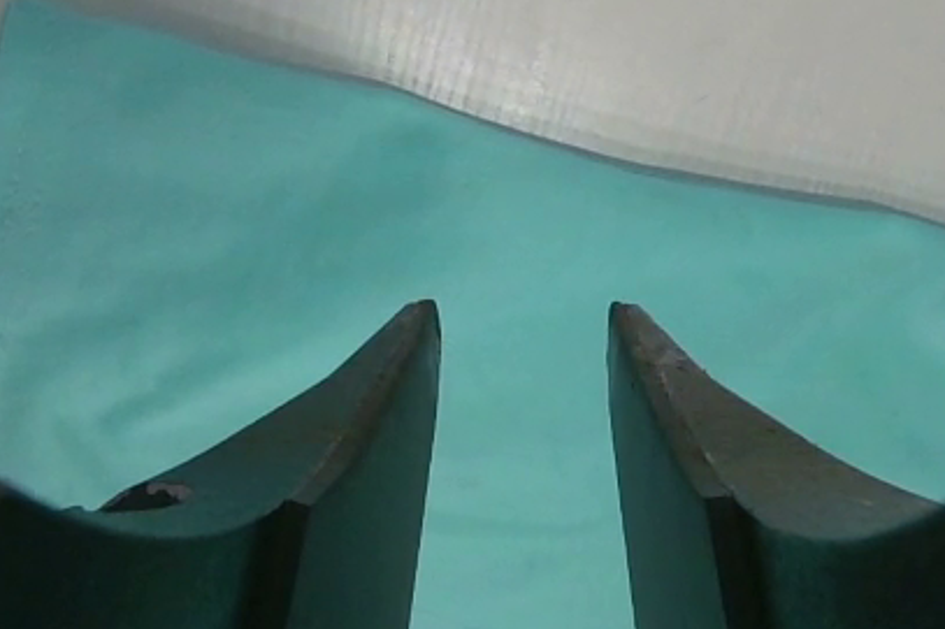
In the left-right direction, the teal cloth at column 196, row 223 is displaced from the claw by 8 cm left.
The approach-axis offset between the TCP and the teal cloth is 6 cm.
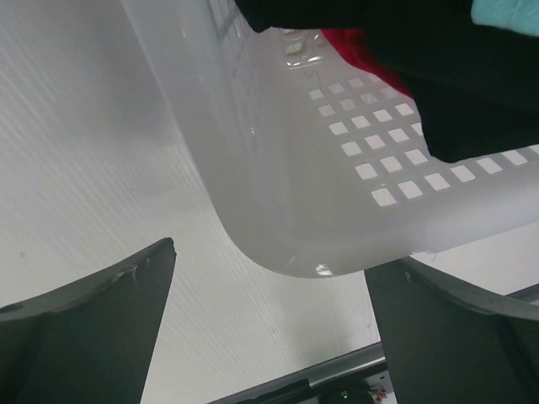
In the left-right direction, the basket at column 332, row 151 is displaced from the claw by 3 cm right.
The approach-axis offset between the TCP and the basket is 4 cm.
